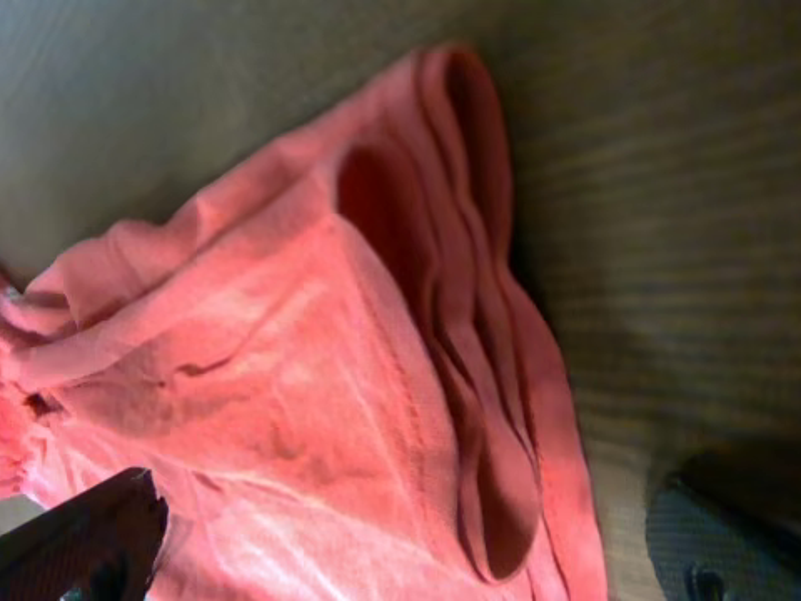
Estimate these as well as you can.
Moving forward 10 cm along where it's aimed, does the hand stay short of the fabric at (x=286, y=348)? Yes or no? No.
distance left right from fingers to the fabric at (x=286, y=348) (cm)? Round it. Digits only. Use signs: + is left. +3
